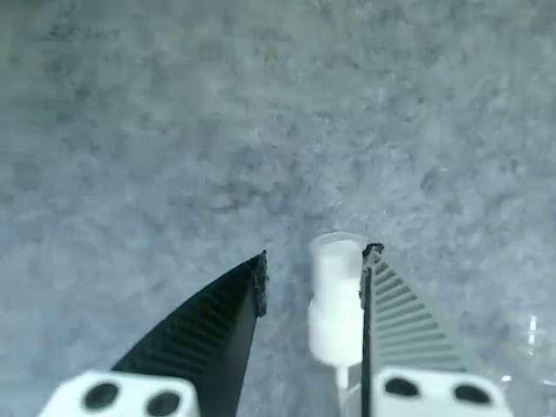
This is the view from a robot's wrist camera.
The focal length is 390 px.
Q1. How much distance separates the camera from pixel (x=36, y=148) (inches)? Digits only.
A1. 6.1

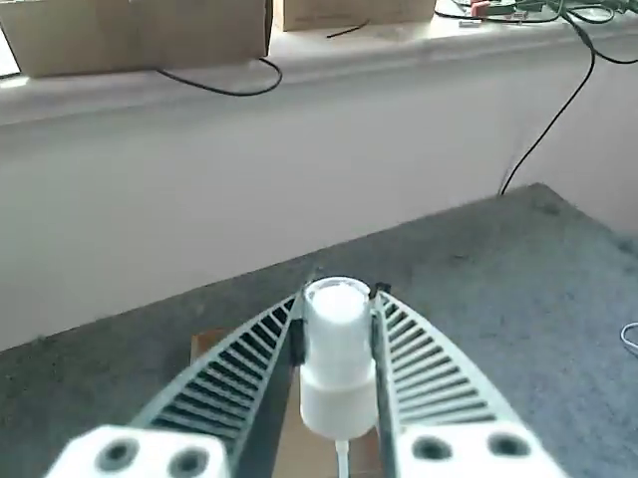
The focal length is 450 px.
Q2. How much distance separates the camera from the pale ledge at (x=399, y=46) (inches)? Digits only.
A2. 17.9

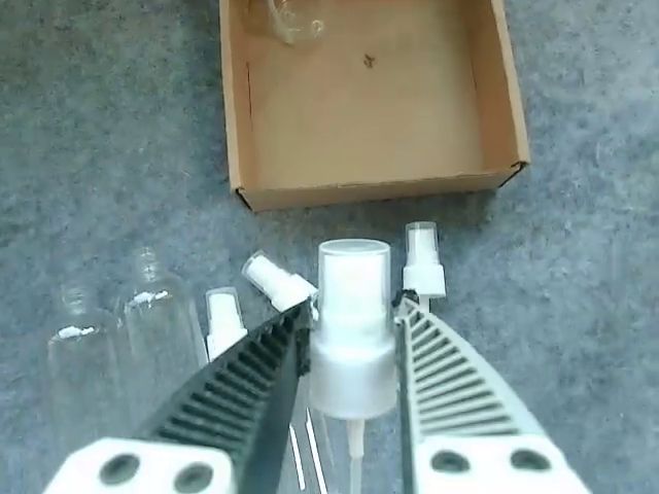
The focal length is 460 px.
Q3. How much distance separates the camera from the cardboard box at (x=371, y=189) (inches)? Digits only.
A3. 9.8

